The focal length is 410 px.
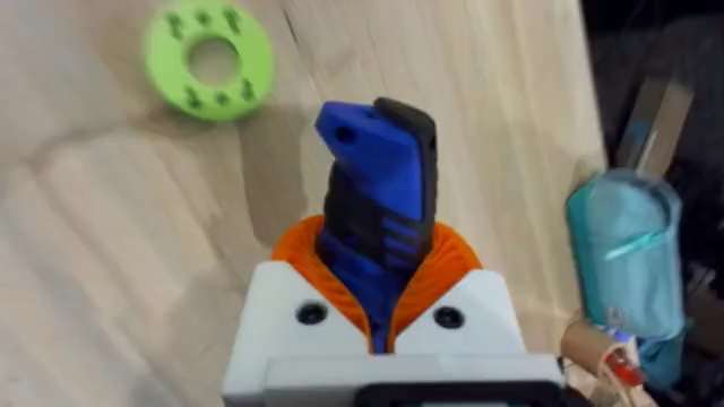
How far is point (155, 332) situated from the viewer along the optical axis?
342 mm

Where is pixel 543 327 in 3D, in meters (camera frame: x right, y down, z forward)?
(0.235, 0.173, 0.552)

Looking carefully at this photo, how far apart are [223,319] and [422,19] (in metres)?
0.320

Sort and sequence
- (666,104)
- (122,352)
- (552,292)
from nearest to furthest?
1. (122,352)
2. (552,292)
3. (666,104)

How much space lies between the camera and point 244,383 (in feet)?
0.375

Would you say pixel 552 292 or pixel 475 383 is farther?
pixel 552 292

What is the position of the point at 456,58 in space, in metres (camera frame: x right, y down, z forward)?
(0.086, -0.134, 0.396)

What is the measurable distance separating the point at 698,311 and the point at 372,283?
7.157 ft

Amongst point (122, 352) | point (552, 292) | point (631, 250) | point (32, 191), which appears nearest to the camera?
point (32, 191)

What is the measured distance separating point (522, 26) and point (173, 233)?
0.380 meters

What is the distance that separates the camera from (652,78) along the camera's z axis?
1.830 metres

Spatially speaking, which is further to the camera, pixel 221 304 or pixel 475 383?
pixel 221 304

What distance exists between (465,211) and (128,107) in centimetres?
32.5

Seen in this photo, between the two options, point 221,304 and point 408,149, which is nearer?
point 408,149

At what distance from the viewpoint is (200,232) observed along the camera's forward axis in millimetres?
337

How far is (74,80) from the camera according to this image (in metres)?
0.279

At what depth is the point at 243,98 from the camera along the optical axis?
30.9 centimetres

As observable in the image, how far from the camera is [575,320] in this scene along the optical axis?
57.6cm

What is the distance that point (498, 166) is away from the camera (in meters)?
0.450

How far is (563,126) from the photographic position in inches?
18.68

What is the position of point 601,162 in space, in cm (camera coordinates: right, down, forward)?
(29.2, -4.4, 51.5)

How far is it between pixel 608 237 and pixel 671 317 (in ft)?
0.451

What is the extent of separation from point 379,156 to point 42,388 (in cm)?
34.4
